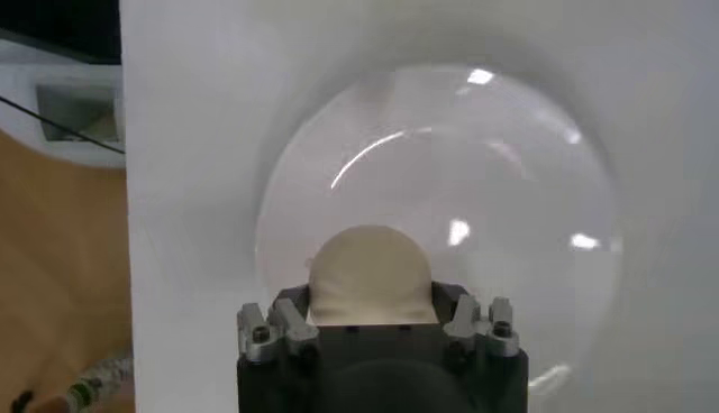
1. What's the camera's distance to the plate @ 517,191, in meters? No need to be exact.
About 0.34 meters
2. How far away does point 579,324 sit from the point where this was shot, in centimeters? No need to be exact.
About 34 centimeters
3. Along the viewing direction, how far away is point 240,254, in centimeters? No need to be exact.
About 34 centimeters
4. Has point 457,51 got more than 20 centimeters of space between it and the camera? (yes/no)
Yes
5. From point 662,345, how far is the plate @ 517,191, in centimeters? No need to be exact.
About 21 centimeters
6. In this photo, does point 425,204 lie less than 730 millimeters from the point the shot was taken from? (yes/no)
Yes
